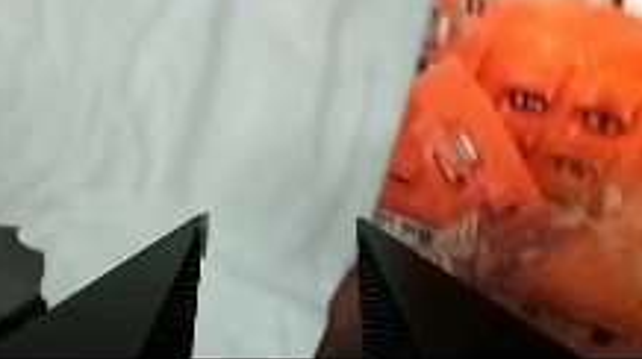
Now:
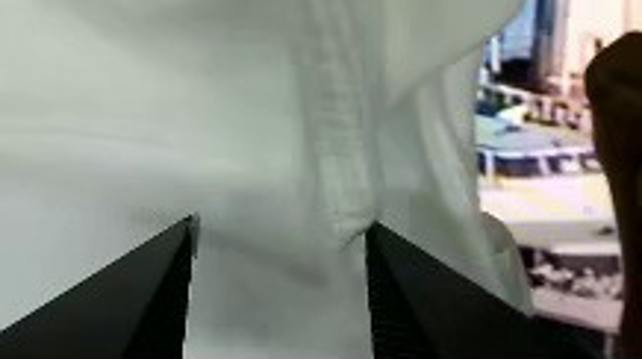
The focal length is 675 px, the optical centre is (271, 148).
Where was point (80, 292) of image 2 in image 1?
on the gripper
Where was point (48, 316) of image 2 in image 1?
on the gripper
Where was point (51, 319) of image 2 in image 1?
on the gripper
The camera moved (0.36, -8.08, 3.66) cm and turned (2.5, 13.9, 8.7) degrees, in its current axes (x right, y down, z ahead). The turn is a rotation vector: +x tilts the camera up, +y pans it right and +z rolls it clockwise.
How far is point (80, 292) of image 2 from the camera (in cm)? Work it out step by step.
In image 1: it moves with the camera, so can't triangulate
Estimated depth ≈ 14.8 cm
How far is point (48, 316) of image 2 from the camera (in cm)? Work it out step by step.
In image 1: it moves with the camera, so can't triangulate
Estimated depth ≈ 14.7 cm
